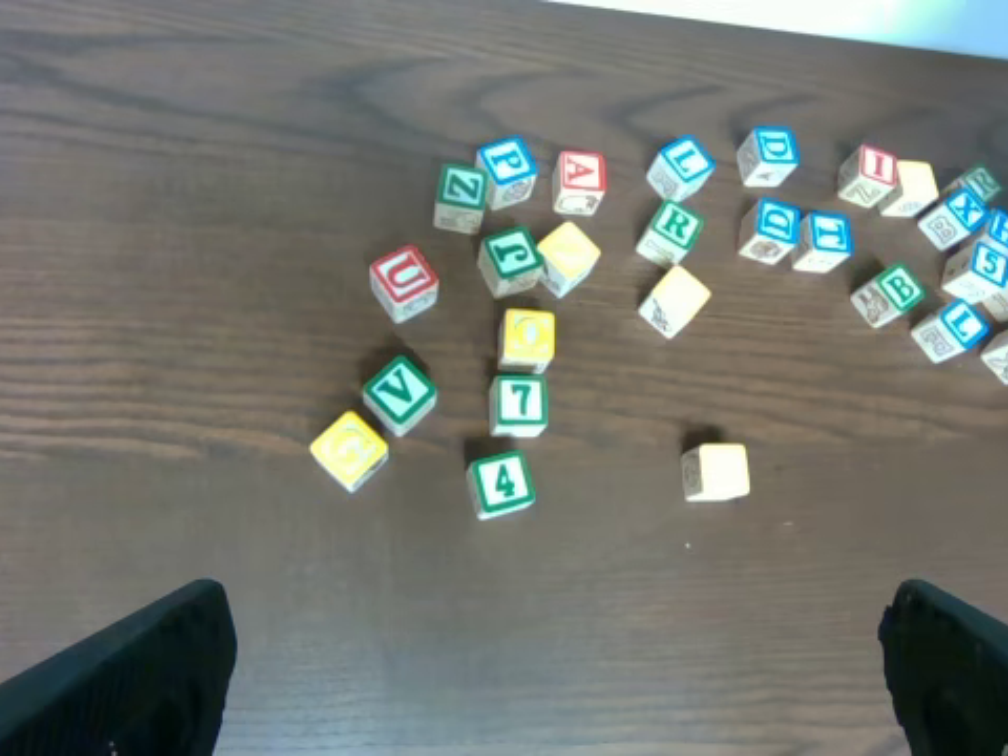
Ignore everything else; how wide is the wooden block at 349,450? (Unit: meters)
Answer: Probably around 0.035m.
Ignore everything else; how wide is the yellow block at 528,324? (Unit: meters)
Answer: Probably around 0.031m.
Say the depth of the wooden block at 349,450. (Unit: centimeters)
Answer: 36.4cm from the camera.
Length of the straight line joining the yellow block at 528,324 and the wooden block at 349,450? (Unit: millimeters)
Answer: roughly 125mm
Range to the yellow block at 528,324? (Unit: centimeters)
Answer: 40.7cm or so.
